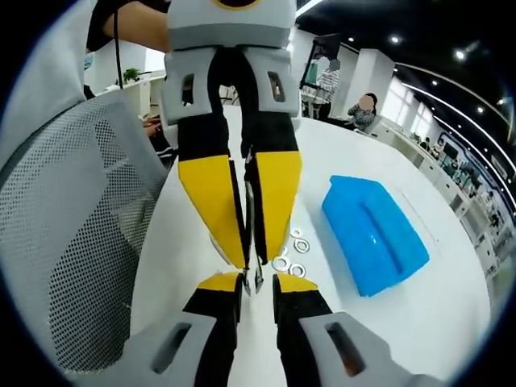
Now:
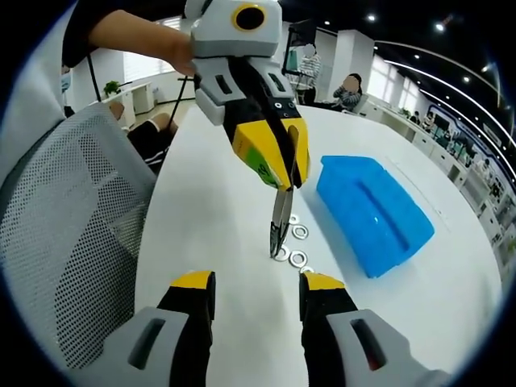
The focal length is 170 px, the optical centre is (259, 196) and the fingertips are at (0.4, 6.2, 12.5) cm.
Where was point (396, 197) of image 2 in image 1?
[396, 222]
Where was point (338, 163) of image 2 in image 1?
[344, 183]
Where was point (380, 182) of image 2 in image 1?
[383, 206]
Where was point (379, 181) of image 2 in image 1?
[382, 204]
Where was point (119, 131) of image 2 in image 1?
[136, 120]
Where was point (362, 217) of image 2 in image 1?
[361, 238]
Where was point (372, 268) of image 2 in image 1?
[366, 287]
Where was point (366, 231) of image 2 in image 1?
[363, 252]
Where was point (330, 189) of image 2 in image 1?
[334, 208]
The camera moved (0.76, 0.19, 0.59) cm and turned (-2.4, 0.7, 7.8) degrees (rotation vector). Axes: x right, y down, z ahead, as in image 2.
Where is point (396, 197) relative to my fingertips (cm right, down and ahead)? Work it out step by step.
Same point in image 1: (396, 222)
Lens distortion: too large to triangulate
Depth by eye ≈ 20.0 cm
Right of the camera ≈ 21.1 cm
Down from the camera ≈ 0.1 cm
Offset = (right, down, depth) − fingertips = (21.1, 0.1, 20.0) − (0.4, 6.2, 12.5) = (20.7, -6.1, 7.5) cm
If I closed now, would that point be between the fingertips? no
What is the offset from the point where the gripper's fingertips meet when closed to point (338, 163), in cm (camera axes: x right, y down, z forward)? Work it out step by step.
Same point in image 1: (344, 183)
Lens distortion: small
Corrected for the turn = (344, 183) rotated by (2.4, -0.7, -7.8) degrees = (339, 165)
Parallax in y = 165 − 163 = 2 px, too small to triangulate
Depth by eye ≈ 22.9 cm
Right of the camera ≈ 11.6 cm
Down from the camera ≈ -4.9 cm
Offset = (right, down, depth) − fingertips = (11.6, -4.9, 22.9) − (0.4, 6.2, 12.5) = (11.2, -11.1, 10.4) cm
If I closed now, would that point be between the fingertips? no
